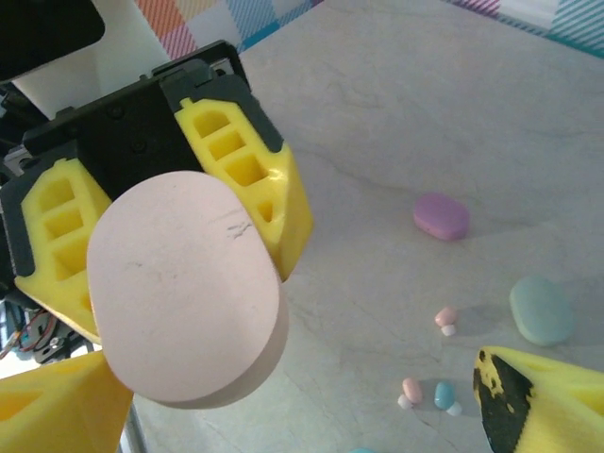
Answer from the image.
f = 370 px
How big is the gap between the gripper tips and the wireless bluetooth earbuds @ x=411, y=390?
274 millimetres
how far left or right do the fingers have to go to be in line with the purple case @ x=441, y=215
right by 148 millimetres
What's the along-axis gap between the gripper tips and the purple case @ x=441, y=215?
288 millimetres
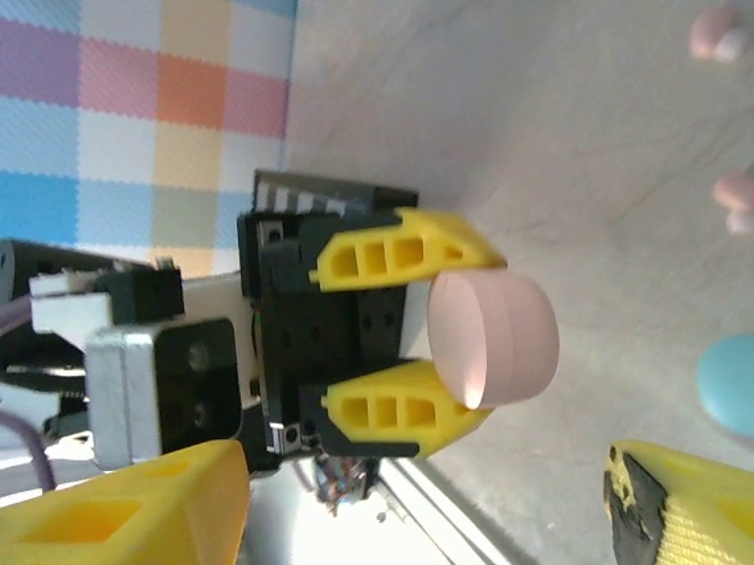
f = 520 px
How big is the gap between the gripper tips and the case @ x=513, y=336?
55 millimetres
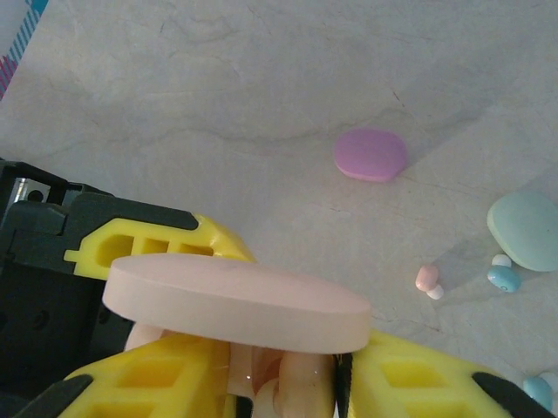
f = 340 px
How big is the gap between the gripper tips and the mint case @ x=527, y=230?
226 millimetres
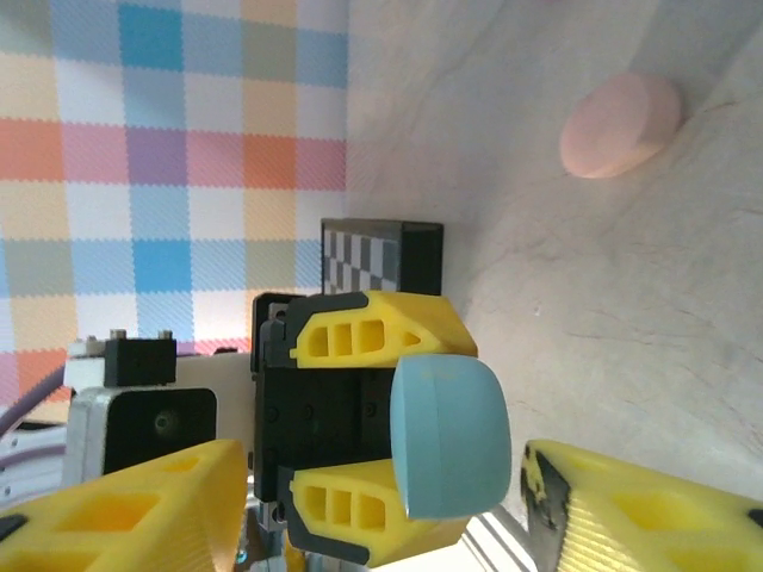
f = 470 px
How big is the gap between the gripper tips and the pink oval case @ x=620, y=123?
203 millimetres
